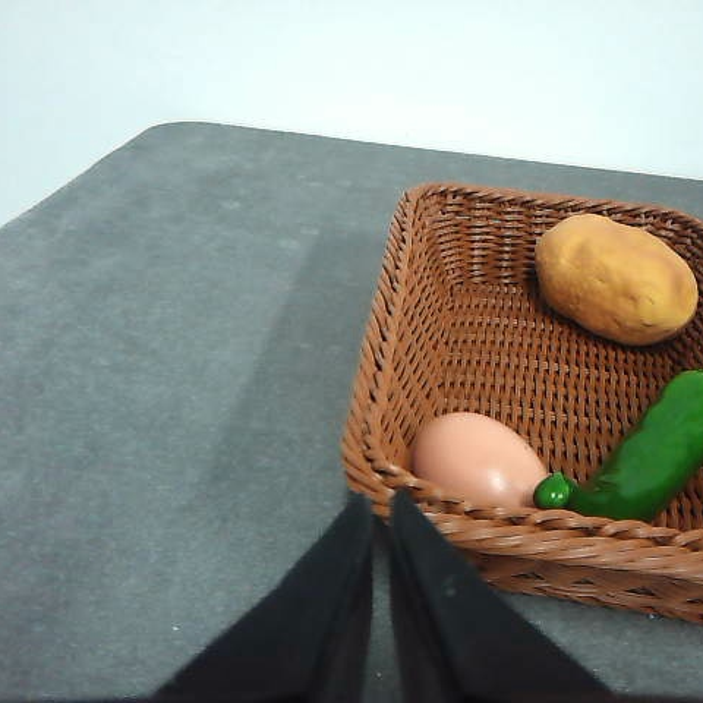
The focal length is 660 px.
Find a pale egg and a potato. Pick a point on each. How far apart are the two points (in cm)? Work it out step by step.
Pale egg: pixel (476, 459), depth ≈ 24.1 cm
Potato: pixel (618, 277), depth ≈ 35.0 cm
Gap in the image plane ≈ 11.9 cm
Depth gap = 35.0 − 24.1 = 10.9 cm
Straight-line distance = √(gap in the image plane² + depth gap²) = √(11.9² + 10.9²) = 16.1 cm
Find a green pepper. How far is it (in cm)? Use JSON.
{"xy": [656, 447], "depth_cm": 26.8}
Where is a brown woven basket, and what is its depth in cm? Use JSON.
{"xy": [385, 337], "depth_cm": 27.1}
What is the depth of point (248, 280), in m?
0.43
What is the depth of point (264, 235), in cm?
49.1
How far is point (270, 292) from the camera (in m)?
0.42
